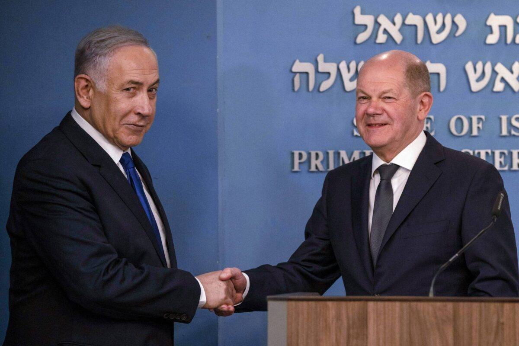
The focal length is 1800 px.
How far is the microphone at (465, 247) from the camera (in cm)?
358.5
